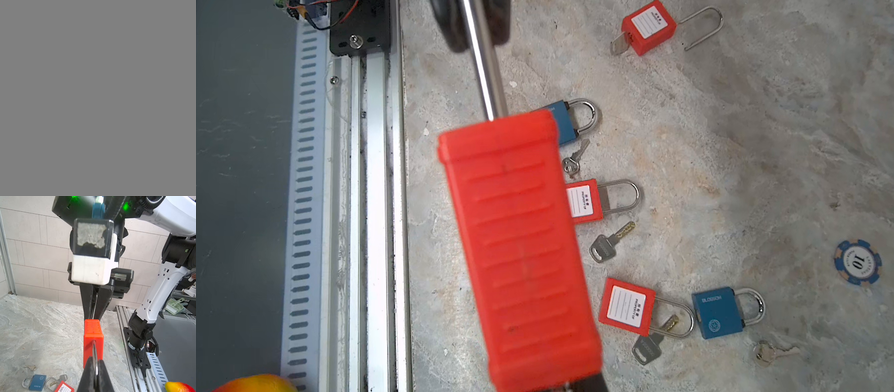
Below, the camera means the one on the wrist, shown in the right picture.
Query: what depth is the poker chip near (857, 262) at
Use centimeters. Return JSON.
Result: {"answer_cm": 31.8}
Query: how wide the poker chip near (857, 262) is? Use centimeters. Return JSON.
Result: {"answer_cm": 4.3}
